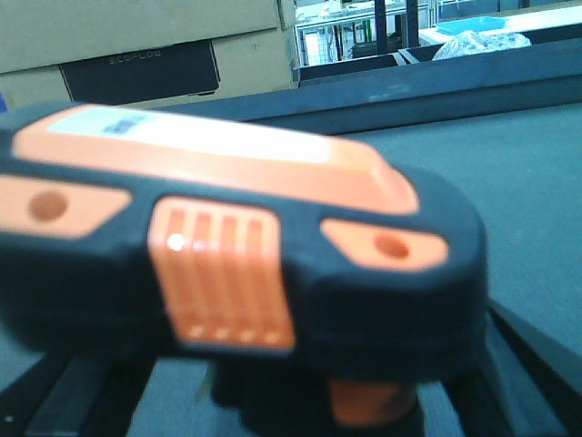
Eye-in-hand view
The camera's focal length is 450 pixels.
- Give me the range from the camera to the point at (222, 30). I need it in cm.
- 68 cm.
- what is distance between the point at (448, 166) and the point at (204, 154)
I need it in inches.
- 19 in.
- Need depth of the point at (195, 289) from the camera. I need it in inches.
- 3 in.
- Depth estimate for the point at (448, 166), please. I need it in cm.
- 51 cm.
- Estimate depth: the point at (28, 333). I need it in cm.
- 6 cm.
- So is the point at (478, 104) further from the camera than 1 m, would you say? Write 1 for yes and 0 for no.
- 0
